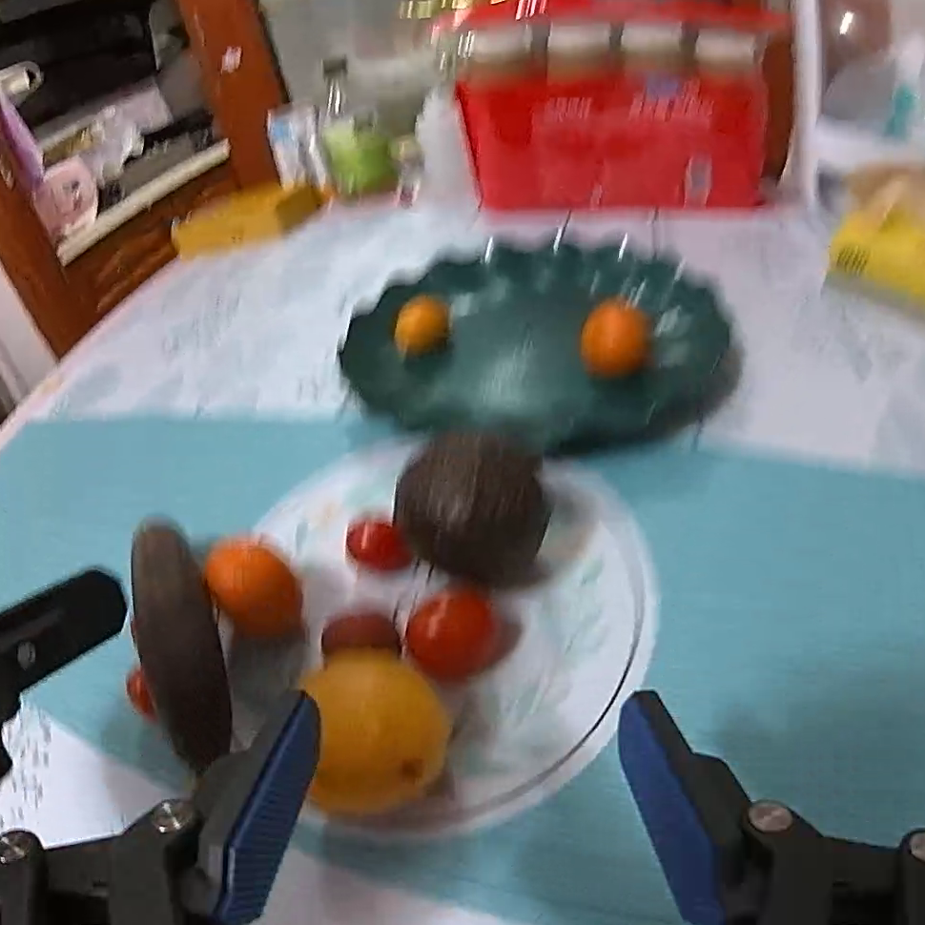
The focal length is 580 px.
Q: Does the width of the dark pebbled avocado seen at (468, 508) fall short of 1 in? Return a boolean.
A: false
Q: Down or up in the picture: which way must the green scalloped dish seen at (511, 371) go to end up at the large yellow fruit seen at (383, 724)?
A: down
Q: Would carrying the large yellow fruit seen at (383, 724) to the green scalloped dish seen at (511, 371) move it farther from the camera or closer to the camera?
A: farther
Q: The dark pebbled avocado doesn't move, so does the green scalloped dish seen at (511, 371) have to travel farther from the camera or closer to the camera to get to it?
A: closer
